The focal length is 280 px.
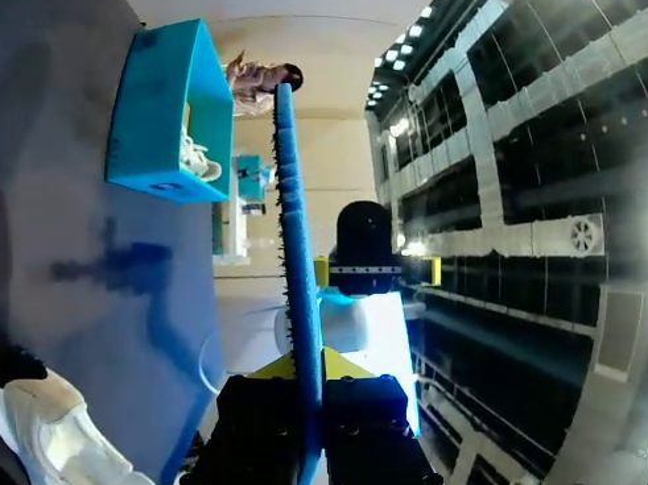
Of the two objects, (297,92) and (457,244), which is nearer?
(297,92)

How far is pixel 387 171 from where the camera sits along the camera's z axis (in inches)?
252.33

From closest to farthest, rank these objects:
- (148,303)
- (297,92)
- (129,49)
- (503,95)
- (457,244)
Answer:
(129,49) < (148,303) < (297,92) < (503,95) < (457,244)

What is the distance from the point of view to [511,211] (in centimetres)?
343.6

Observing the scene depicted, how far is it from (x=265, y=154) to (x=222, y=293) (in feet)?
4.280

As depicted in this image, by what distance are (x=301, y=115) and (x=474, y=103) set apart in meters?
3.148

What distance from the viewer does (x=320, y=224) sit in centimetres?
244.8

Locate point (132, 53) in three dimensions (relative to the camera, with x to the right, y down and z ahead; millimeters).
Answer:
(-338, -340, 323)

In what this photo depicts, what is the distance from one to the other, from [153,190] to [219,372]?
779 millimetres

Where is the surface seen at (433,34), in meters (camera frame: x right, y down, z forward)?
(2.072, -3.840, 3.821)

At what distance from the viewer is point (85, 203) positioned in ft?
0.926

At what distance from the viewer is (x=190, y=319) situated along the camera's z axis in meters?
0.714

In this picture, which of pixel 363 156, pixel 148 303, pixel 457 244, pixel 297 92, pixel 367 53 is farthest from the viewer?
pixel 457 244

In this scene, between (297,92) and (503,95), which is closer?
(297,92)

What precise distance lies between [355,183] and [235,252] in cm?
134.7

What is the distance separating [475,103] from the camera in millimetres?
3726

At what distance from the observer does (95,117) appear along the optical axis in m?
0.280

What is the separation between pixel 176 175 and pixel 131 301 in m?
0.242

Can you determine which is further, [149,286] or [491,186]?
[491,186]

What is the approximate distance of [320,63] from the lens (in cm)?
199.3

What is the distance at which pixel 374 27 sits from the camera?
147.6cm

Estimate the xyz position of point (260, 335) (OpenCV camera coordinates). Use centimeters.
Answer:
(-51.3, 76.0, 215.1)

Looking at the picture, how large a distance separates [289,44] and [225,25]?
1.737 ft
